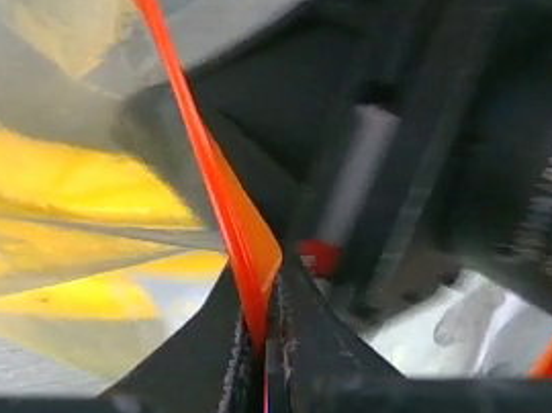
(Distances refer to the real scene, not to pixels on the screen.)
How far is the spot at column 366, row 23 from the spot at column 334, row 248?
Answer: It comes to 4.7 cm.
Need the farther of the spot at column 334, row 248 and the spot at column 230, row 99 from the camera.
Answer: The spot at column 230, row 99 is further.
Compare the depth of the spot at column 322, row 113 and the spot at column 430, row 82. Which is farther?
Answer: the spot at column 322, row 113
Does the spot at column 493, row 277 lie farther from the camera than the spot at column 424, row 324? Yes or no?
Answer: no
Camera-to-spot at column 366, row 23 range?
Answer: About 16.3 cm.
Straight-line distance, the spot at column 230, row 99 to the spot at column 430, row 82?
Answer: Around 6.8 cm, point to point.
